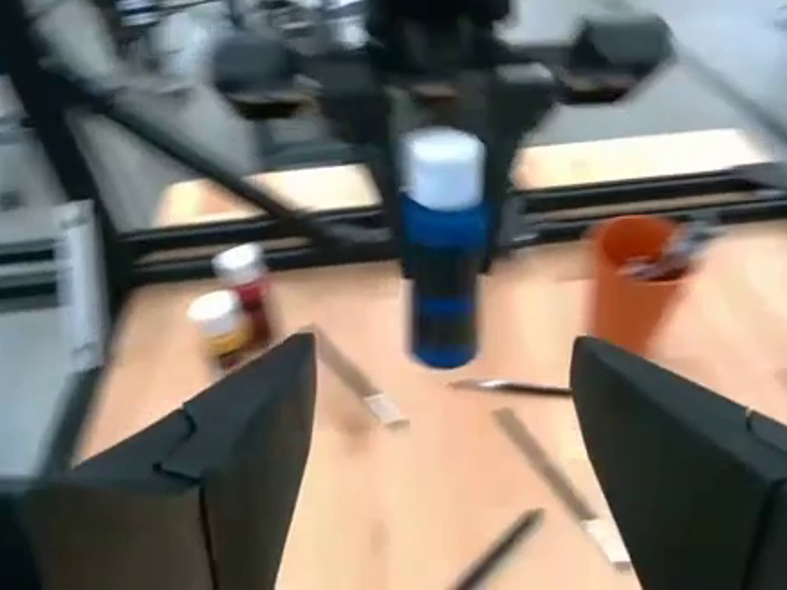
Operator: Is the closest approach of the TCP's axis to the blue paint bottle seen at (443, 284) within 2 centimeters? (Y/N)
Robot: N
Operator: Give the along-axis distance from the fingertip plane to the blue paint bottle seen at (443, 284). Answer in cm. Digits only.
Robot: 12.2
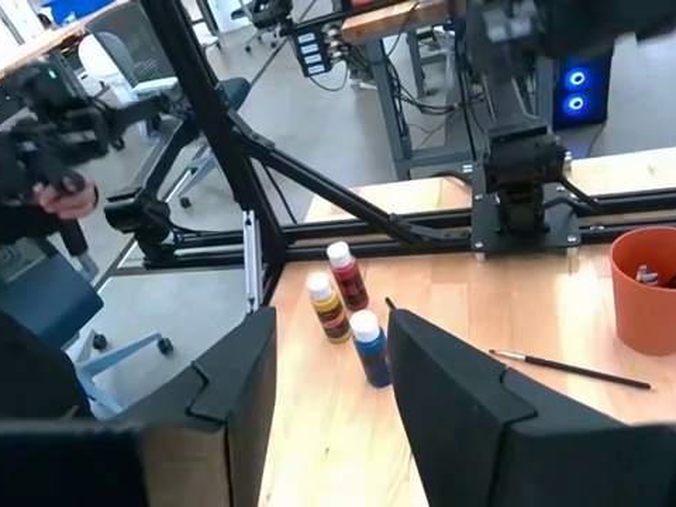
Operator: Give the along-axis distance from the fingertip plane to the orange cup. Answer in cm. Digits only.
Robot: 25.3
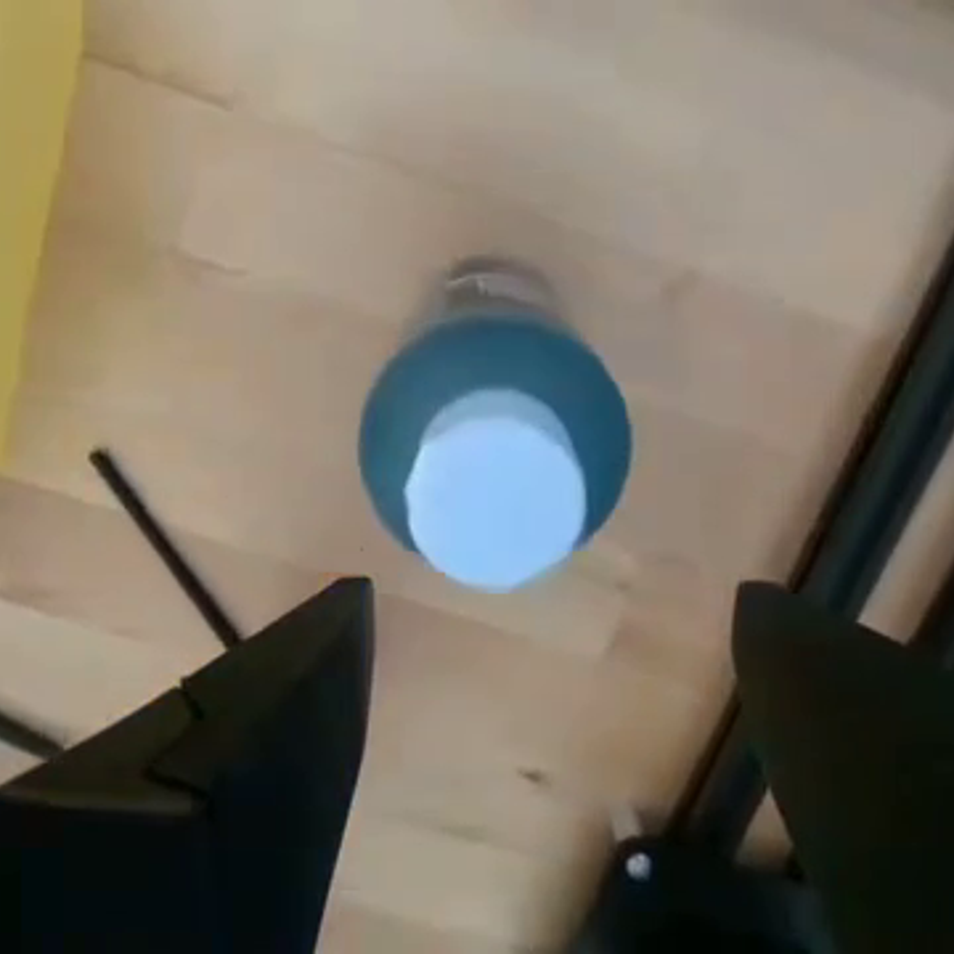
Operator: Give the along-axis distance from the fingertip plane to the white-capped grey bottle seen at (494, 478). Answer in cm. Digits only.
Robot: 2.3
